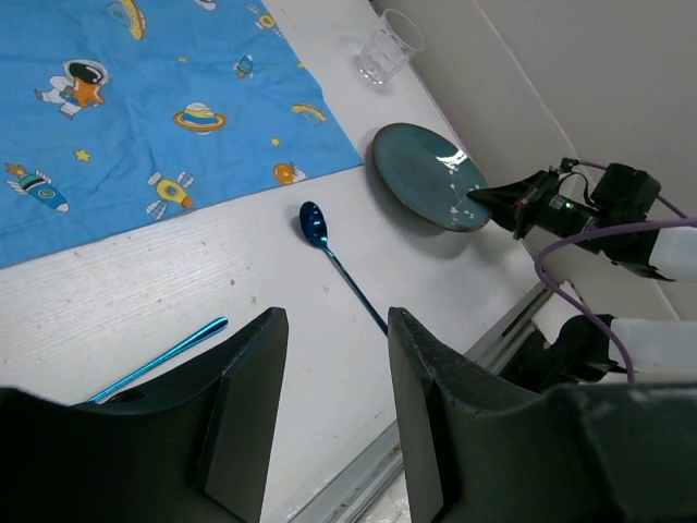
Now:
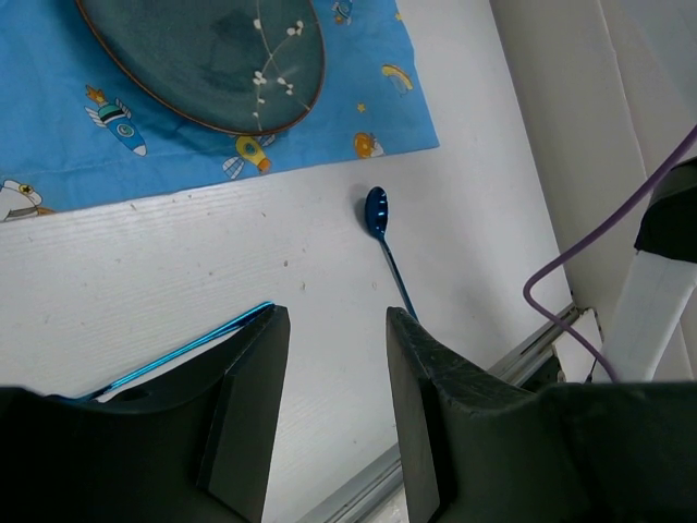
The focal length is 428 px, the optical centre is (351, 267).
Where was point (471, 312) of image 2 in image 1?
[433, 299]
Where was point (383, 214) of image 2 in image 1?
[320, 223]
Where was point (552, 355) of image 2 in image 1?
[534, 330]
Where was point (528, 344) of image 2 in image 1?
[508, 324]
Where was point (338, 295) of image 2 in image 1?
[290, 303]
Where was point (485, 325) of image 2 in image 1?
[451, 309]
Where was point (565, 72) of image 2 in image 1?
[467, 78]
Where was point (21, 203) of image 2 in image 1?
out of view
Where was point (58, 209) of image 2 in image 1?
[5, 266]
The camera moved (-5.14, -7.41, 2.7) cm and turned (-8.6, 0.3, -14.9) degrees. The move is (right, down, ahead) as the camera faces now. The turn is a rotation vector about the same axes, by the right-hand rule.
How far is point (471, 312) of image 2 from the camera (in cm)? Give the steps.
Match in image 1: (433, 299)
Lens distortion: small
Without the rotation = (433, 299) rotated by (8.6, -0.3, 14.9) degrees = (428, 255)
Shift in y = 255 − 312 = -57 px
Pixels from centre = 255 − 267 = -12 px
Depth = (focal length × move down − pixels from centre × move ahead) / shift = (428 × (-7.41) − (-12) × 2.7) / (-57) = (-3171.48 − (-32.4)) / (-57) = -3139.08 / (-57) = 55.1 cm
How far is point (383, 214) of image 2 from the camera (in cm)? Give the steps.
Match in image 1: (320, 223)
Lens distortion: small
Without the rotation = (320, 223) rotated by (8.6, -0.3, 14.9) degrees = (338, 150)
Shift in y = 150 − 214 = -64 px
Pixels from centre = 150 − 267 = -117 px
Depth = (focal length × move down − pixels from centre × move ahead) / shift = (428 × (-7.41) − (-117) × 2.7) / (-64) = (-3171.48 − (-315.9)) / (-64) = -2855.58 / (-64) = 44.6 cm
